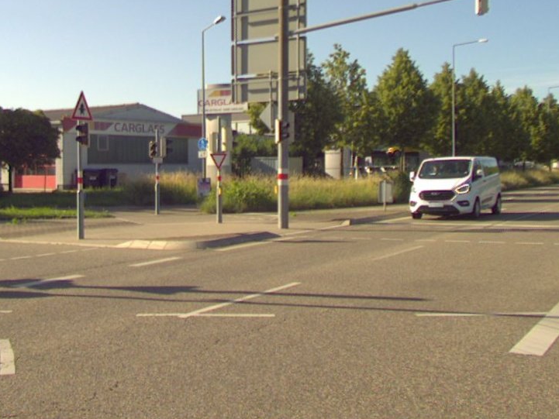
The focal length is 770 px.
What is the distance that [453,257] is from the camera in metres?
14.8

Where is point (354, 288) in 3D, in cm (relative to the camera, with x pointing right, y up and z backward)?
(96, -101, -1067)

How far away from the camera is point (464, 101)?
234ft

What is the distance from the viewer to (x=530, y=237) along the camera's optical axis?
758 inches

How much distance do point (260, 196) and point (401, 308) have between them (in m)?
23.7

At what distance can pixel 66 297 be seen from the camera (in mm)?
9936

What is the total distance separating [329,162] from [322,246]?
44299 millimetres

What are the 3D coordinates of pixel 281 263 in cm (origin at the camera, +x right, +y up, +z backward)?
(1, -91, -1372)

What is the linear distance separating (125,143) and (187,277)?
132ft

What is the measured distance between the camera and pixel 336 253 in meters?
15.6

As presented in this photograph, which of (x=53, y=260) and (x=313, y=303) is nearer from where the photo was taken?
(x=313, y=303)

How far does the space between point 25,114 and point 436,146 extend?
1629 inches

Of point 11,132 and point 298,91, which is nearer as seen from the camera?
point 298,91

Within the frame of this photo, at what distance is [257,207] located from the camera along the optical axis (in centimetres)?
3288

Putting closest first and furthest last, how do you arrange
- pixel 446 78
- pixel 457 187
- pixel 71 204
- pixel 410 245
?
pixel 410 245, pixel 457 187, pixel 71 204, pixel 446 78

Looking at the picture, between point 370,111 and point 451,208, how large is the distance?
23815mm

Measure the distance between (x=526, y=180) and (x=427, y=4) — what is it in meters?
52.2

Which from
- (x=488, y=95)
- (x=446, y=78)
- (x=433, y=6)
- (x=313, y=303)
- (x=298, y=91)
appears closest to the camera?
(x=313, y=303)

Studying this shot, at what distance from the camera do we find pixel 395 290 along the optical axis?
10.5 m

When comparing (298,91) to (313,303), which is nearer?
(313,303)

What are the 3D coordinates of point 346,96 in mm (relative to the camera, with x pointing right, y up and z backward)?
(3913, 6726, -48541)

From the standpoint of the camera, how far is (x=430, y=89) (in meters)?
71.5

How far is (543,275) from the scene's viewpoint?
12250 mm
